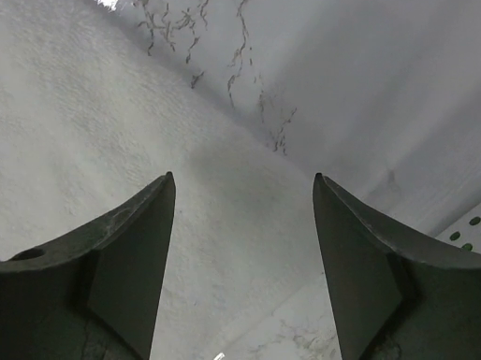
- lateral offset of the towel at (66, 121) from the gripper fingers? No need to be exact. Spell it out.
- Left: eighty-four millimetres
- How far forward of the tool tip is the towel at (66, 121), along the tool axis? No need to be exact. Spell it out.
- Thirty-eight millimetres
